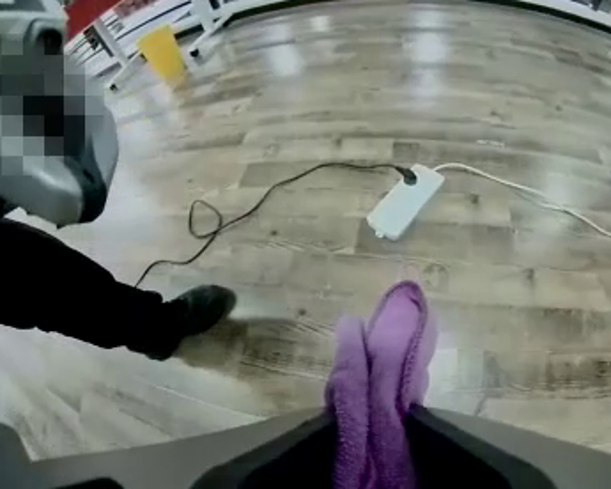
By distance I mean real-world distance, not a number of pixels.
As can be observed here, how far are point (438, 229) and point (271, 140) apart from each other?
24.72 inches

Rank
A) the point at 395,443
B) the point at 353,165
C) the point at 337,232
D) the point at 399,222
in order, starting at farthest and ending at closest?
the point at 353,165 → the point at 337,232 → the point at 399,222 → the point at 395,443

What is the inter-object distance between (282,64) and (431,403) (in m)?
1.432

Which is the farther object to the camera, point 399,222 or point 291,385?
point 399,222

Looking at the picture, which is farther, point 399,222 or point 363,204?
point 363,204

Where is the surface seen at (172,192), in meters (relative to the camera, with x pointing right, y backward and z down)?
(-0.477, -0.964, -0.189)

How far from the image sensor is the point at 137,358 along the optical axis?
0.702 meters

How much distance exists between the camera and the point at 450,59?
0.912 m

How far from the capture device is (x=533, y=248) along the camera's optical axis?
0.480 metres

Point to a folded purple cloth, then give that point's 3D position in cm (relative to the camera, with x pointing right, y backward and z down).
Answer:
[381, 404], at (2.6, -8.7, 6.0)

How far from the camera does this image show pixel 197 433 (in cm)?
55.0

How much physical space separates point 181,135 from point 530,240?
132.3 cm

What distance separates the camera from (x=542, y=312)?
413 mm

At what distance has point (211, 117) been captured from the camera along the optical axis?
112.8 centimetres

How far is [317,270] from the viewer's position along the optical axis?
25.00 inches

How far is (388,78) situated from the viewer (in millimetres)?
927

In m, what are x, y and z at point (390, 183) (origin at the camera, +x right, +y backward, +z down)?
(0.220, -0.687, -0.167)

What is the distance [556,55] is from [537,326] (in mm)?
1358
